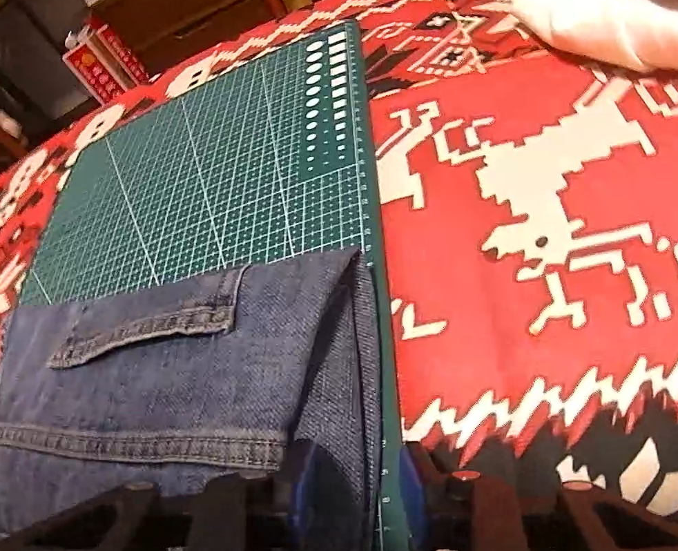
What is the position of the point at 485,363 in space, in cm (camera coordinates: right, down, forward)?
(5.3, 3.1, 17.9)

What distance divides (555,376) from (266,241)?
0.522 feet

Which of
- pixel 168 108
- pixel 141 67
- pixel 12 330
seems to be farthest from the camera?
pixel 141 67

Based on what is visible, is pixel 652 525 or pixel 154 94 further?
pixel 154 94

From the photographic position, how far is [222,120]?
1.204ft

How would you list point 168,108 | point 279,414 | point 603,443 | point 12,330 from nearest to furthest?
point 603,443
point 279,414
point 12,330
point 168,108

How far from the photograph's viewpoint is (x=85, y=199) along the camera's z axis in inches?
15.59

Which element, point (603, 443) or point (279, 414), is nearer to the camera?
point (603, 443)

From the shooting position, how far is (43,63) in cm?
180.4

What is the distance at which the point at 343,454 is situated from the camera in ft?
0.531

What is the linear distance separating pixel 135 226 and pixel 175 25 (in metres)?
1.290

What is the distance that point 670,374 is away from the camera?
0.477 feet

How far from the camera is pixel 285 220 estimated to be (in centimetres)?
26.6

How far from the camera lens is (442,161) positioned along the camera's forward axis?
248 millimetres

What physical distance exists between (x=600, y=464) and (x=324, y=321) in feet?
0.359

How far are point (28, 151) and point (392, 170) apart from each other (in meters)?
1.859

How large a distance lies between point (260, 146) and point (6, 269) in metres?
0.280

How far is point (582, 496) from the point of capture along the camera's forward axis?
0.076 metres

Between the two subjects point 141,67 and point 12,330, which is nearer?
point 12,330

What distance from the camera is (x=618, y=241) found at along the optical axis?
18.2 cm

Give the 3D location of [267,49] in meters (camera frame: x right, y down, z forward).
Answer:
(-0.065, -0.204, 0.427)

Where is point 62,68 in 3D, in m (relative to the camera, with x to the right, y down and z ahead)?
(-1.174, -0.909, 1.834)

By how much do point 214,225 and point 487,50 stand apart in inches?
7.84
